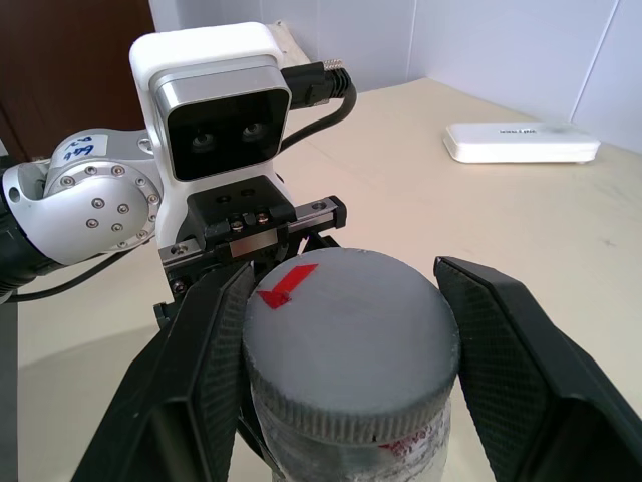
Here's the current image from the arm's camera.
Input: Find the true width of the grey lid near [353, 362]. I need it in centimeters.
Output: 4.4cm
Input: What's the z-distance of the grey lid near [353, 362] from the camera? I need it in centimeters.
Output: 7.9cm
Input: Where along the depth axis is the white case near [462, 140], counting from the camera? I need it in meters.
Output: 0.607m
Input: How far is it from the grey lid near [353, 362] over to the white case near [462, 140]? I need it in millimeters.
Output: 594mm
